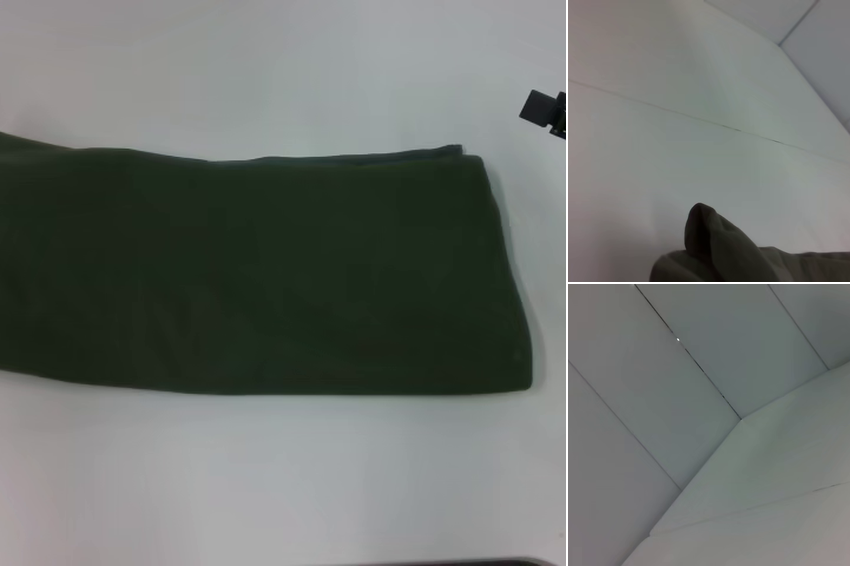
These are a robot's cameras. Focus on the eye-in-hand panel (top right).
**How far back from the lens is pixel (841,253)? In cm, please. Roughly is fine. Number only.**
52

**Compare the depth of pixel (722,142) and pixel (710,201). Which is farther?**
pixel (722,142)

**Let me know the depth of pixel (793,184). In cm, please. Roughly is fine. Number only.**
59

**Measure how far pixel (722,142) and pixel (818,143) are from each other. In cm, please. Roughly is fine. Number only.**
37

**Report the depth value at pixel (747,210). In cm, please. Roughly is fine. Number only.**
46

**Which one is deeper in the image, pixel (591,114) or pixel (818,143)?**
pixel (818,143)

